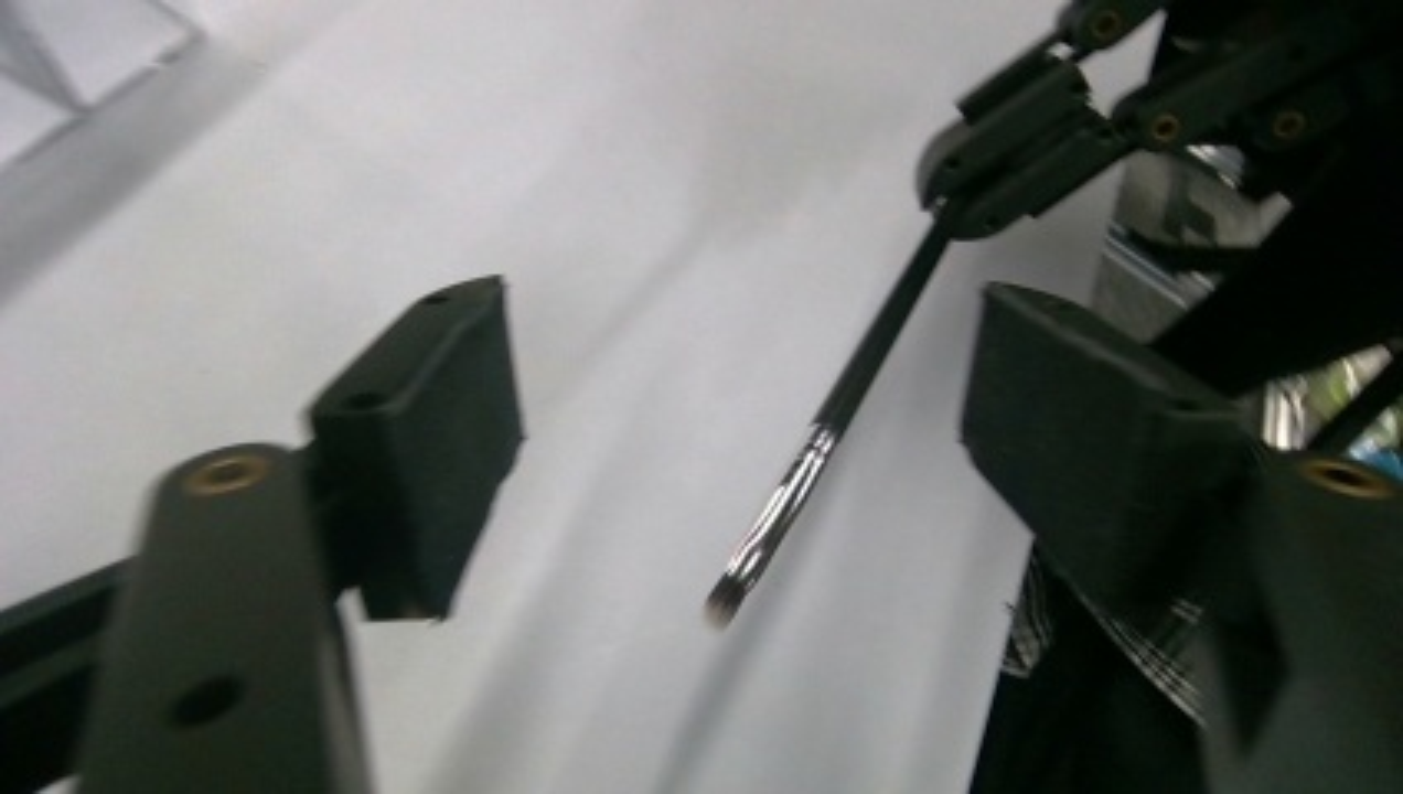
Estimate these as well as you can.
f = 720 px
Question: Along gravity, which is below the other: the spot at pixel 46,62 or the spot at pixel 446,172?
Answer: spot at pixel 446,172

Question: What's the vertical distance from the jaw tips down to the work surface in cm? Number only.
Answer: 9

